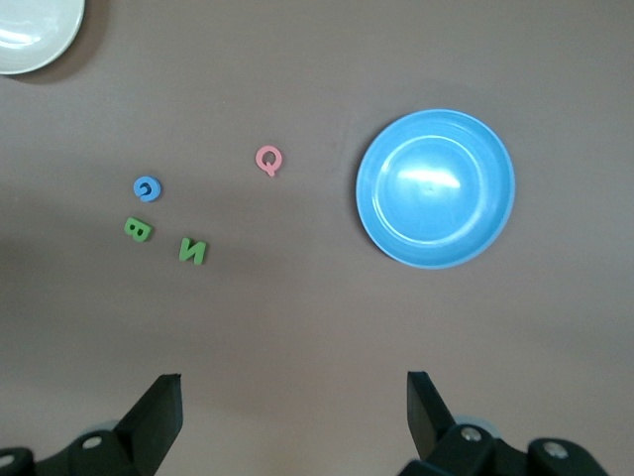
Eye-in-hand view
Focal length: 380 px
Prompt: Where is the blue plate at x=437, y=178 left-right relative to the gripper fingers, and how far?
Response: Best guess: 166 mm to the right.

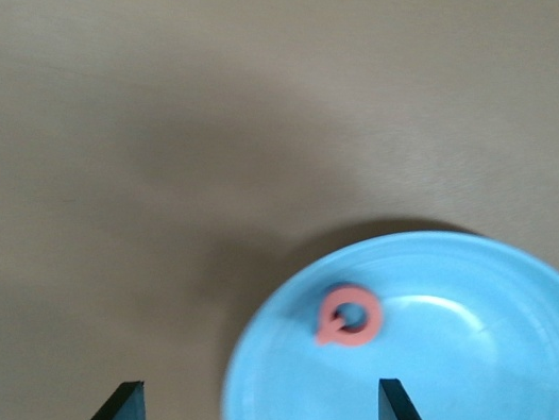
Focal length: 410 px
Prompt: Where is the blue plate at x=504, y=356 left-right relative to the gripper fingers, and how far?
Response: Best guess: 125 mm to the right.

